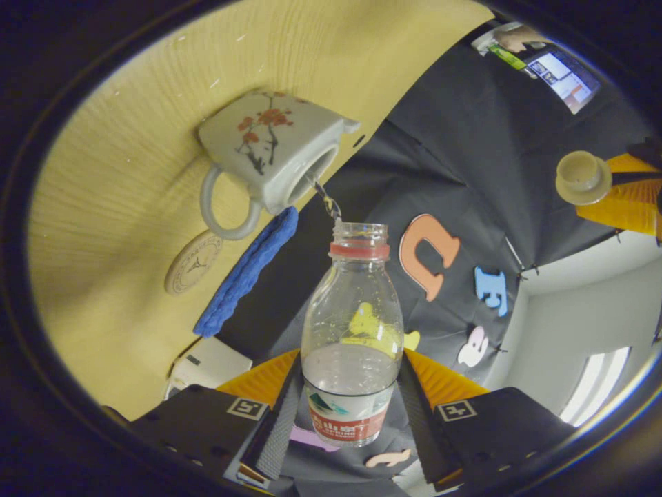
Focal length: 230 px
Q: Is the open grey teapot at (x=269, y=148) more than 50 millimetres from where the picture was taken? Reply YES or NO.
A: YES
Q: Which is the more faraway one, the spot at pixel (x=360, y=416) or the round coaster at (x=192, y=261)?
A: the round coaster at (x=192, y=261)
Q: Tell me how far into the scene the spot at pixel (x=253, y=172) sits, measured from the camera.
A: about 117 millimetres
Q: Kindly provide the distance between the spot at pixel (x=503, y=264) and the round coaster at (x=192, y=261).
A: about 1617 millimetres
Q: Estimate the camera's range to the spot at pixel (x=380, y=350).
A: about 101 millimetres
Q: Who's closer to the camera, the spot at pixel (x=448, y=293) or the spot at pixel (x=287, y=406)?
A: the spot at pixel (x=287, y=406)
